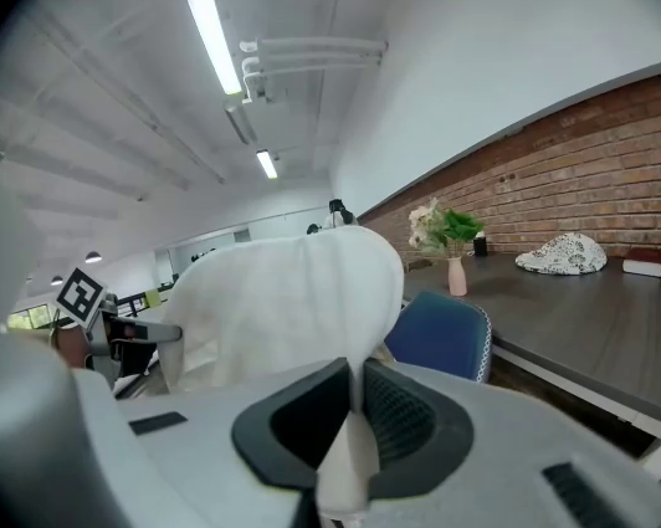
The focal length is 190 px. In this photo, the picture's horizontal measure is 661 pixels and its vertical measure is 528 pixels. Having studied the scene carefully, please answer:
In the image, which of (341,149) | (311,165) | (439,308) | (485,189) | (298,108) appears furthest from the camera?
(311,165)

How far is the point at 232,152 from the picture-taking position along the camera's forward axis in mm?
3516

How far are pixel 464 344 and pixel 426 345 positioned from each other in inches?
5.59

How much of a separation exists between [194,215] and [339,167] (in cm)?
416.1

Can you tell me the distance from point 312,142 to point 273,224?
7.635ft

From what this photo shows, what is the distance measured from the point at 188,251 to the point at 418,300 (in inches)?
249.03

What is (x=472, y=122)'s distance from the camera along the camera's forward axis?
2.412 ft

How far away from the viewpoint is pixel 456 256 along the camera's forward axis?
0.530m

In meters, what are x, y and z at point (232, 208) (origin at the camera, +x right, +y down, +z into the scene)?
(-2.651, -1.499, 4.793)

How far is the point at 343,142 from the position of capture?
118.58 inches

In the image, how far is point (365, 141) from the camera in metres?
2.174

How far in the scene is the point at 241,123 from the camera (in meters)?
2.019

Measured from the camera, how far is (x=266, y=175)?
4.780m

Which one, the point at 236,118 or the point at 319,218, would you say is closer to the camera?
the point at 236,118

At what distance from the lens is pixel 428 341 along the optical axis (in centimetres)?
44.6

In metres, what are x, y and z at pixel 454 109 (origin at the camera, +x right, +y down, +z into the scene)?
(0.731, -0.973, 0.821)

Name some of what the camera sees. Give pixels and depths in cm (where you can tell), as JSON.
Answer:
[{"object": "cushion", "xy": [286, 303]}, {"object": "chair", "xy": [444, 333], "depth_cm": 39.1}]

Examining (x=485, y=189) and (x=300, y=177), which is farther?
(x=300, y=177)
